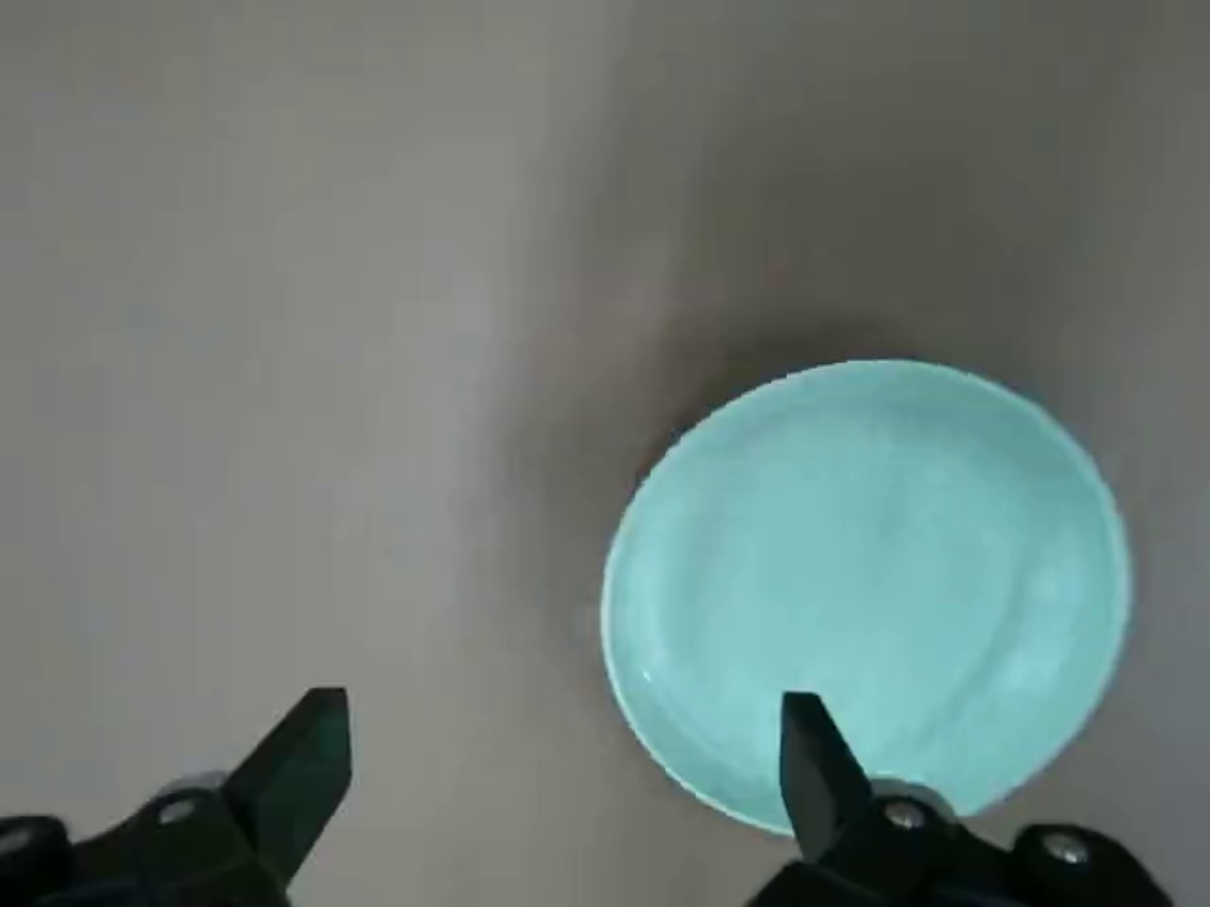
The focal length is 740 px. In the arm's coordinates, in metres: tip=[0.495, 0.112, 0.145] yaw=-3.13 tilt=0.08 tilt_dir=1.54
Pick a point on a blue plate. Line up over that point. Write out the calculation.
Blue plate: at (880, 537)
Where the gripper would land: (595, 510)
Offset right in the picture ≈ 0.117 m
Offset up in the picture ≈ -0.011 m
Picture right, in the arm's axes = (cos(yaw), sin(yaw)) = (cos(-3.13), sin(-3.13)) = (-1.000, -0.012)
Picture up, in the arm's axes = (-sin(yaw), cos(yaw)) = (0.012, -1.000)
Move = offset right * picture right + offset up * picture up = 0.117 * (-1.000, -0.012) + (-0.011) * (0.012, -1.000) = (-0.117, 0.010) m
New position = tip + move = (0.495, 0.112) + (-0.117, 0.010) = (0.378, 0.122) m
Length of the move = sqrt((-0.117)^2 + 0.010^2) = 0.117 m
Lined up before the move (within 0.02 m)? 0.117 >= 0.02, so no
